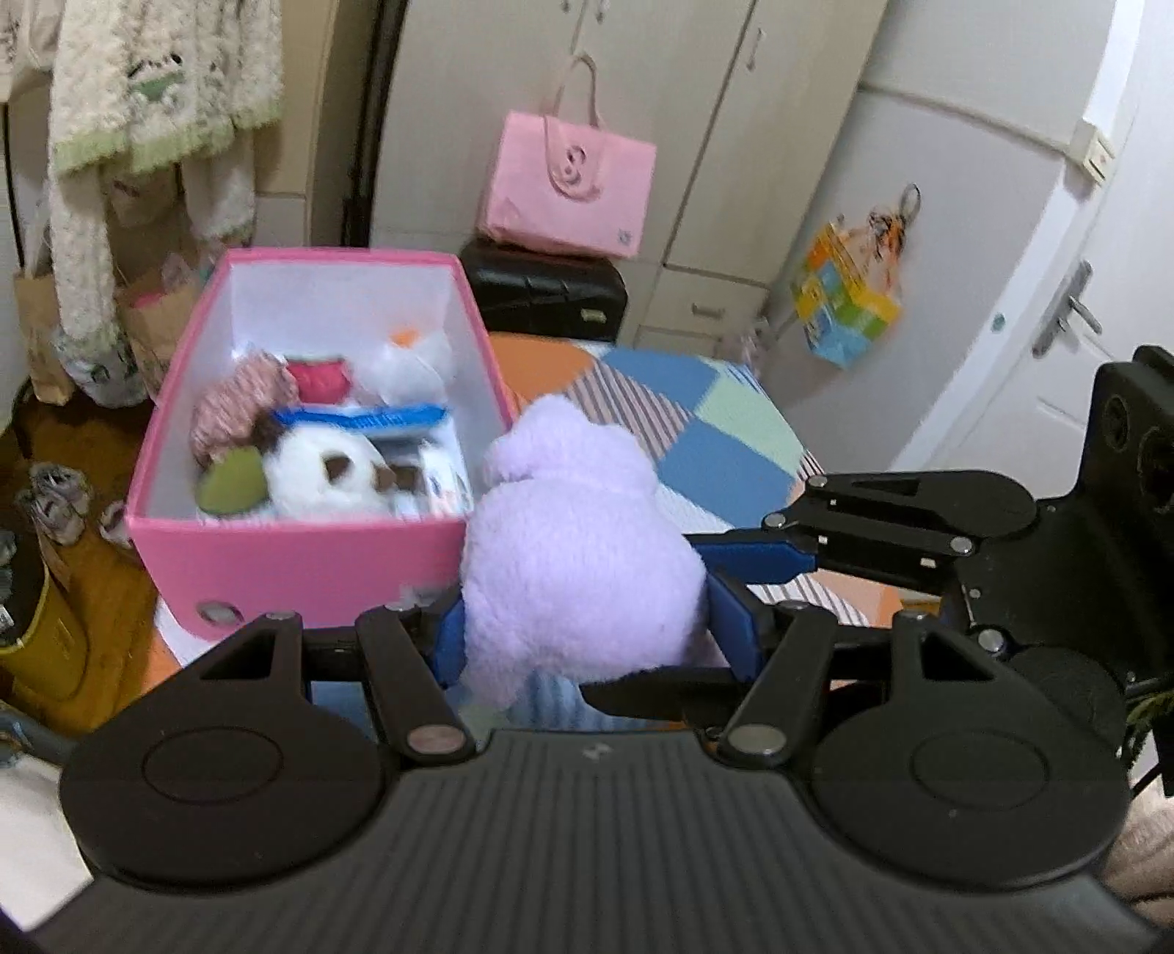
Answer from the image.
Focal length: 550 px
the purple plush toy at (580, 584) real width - 2.2 inches
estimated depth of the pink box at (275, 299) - 15.4 inches
